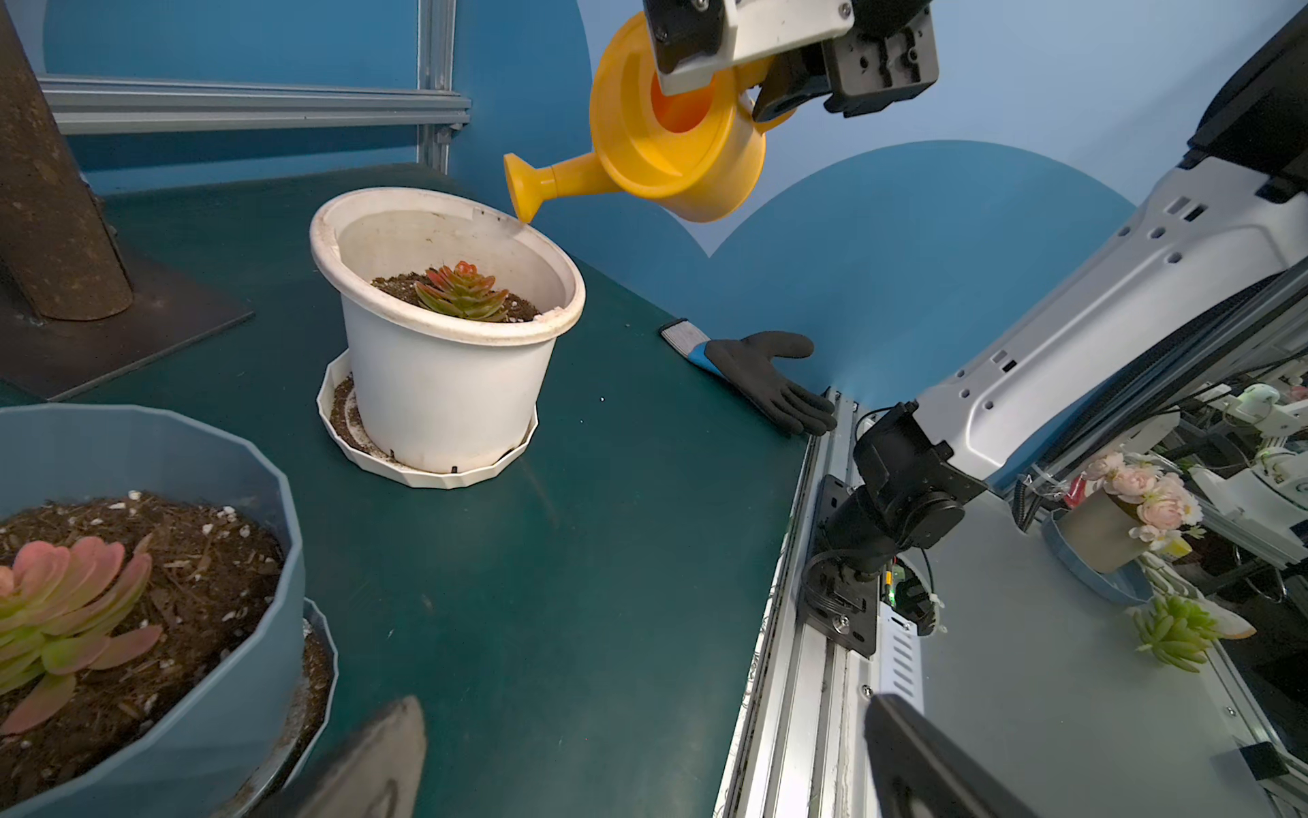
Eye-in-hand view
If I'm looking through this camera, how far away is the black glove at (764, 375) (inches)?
22.5
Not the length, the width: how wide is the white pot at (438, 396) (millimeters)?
158
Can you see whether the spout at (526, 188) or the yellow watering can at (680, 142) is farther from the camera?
spout
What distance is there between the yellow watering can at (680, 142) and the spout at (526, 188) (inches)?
4.7
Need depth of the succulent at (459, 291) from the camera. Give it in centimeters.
30.9
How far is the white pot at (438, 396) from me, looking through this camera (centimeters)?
29.0
